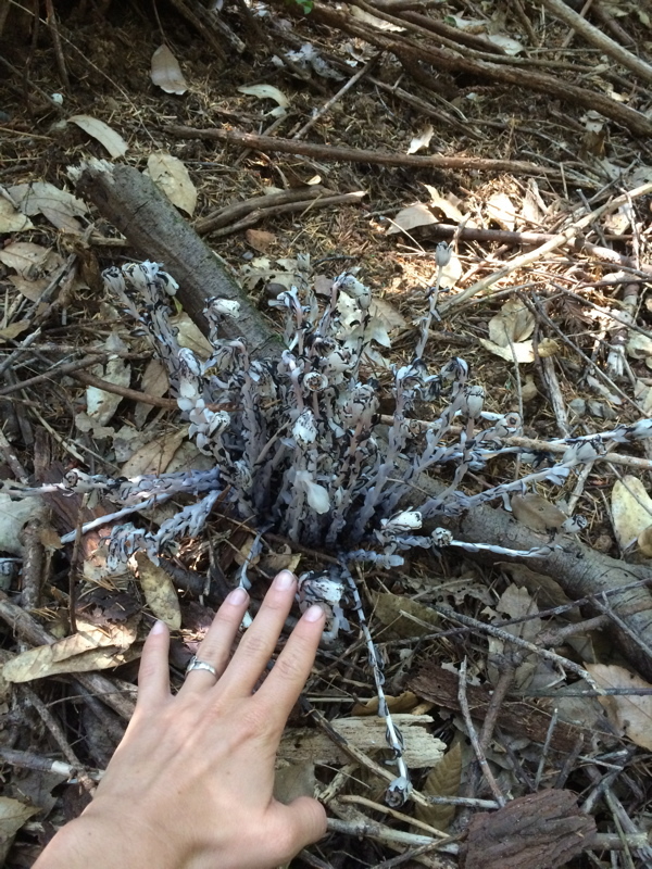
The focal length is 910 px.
**Question:** What would you say the width of the curled dry leaf at <441, 788> is in inches? Leave out the unit.
**Answer:** 0.9

**Question:** If I drew a straight line from the small stick at <475, 737> to the fallen branch at <359, 155>, how long would it be in inches? Leave out the unit.
**Answer:** 23.3

**Question:** Give the true size of the small stick at <475, 737> along its longest axis. (in inches) Leave out the unit.
**Answer:** 3.8

**Question:** How long would the fallen branch at <359, 155> be if I held it up to a ruler in inches? Leave out the unit.
**Answer:** 15.9

**Question:** So how far away from us is the fallen branch at <359, 155> in this picture in inches? Leave out the unit.
**Answer:** 36.9

